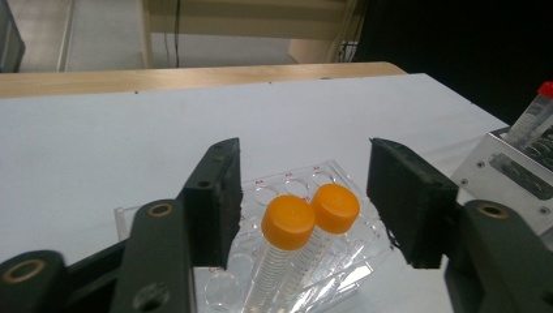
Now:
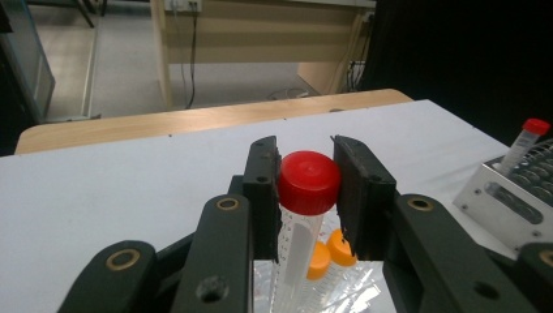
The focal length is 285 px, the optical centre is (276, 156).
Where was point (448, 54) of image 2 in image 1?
[444, 33]
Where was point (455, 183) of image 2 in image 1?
[454, 157]
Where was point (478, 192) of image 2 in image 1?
[480, 165]
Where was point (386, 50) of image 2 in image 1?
[381, 28]
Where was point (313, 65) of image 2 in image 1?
[304, 44]
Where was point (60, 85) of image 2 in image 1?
[31, 51]
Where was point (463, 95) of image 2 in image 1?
[457, 77]
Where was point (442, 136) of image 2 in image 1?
[440, 109]
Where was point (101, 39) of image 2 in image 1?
[79, 5]
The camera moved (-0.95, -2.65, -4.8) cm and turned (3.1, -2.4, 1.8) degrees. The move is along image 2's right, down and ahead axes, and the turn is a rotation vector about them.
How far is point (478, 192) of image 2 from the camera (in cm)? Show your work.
In image 1: (480, 165)
Lens distortion: small
Without the rotation = (480, 165) rotated by (-3.1, 2.4, -1.8) degrees = (500, 174)
Shift in x = 500 − 478 = 22 px
Pixels from centre = 500 − 276 = 224 px
Depth = (focal length × move right − pixels from centre × move ahead) / shift = (285 × (-0.95) − 224 × (-4.8)) / 22 = (-270.75 − (-1075.2)) / 22 = 804.45 / 22 = 36.6 cm
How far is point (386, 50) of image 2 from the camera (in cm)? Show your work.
In image 1: (381, 28)
Lens distortion: small
Without the rotation = (381, 28) rotated by (-3.1, 2.4, -1.8) degrees = (388, 41)
Shift in y = 41 − 50 = -9 px, too small to triangulate
Estimated depth ≈ 145.0 cm
